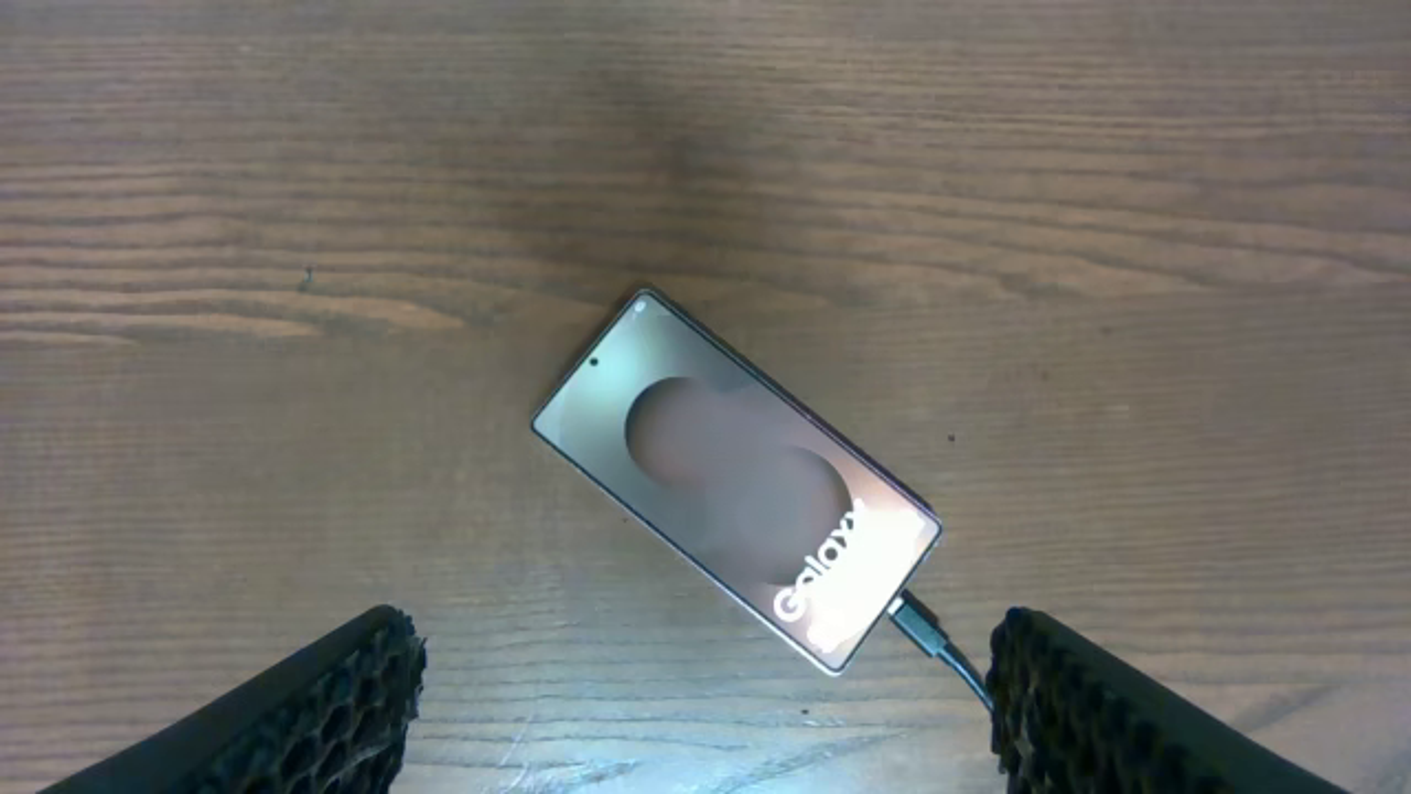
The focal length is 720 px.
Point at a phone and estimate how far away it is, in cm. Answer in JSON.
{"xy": [673, 422], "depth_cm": 29.5}
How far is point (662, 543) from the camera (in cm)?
29.5
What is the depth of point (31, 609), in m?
0.27
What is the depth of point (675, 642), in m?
0.29
